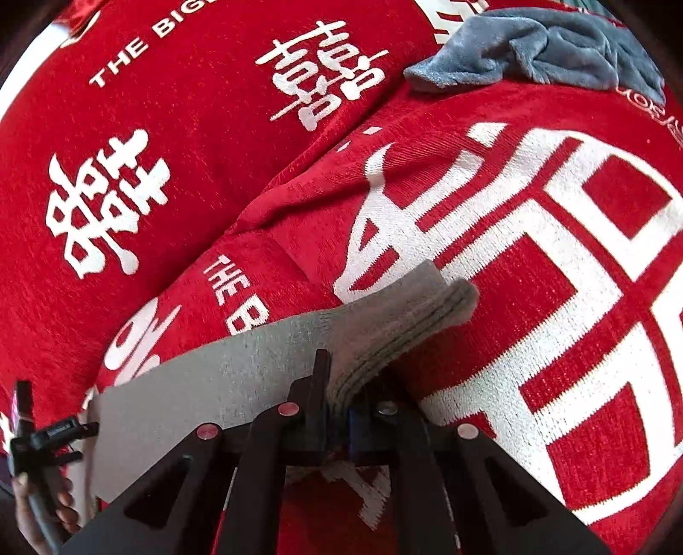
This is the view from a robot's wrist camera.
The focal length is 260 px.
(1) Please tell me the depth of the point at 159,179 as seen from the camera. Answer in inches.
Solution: The camera is 9.4 inches from the point at 159,179.
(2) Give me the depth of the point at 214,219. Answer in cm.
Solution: I'd estimate 29.6 centimeters.
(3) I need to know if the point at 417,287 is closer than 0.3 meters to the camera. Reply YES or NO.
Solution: YES
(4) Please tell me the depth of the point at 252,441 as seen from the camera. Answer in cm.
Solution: Looks like 6.4 centimeters.
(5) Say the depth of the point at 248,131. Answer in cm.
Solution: Close to 26.3 centimeters.
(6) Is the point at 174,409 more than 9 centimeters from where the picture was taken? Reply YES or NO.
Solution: YES
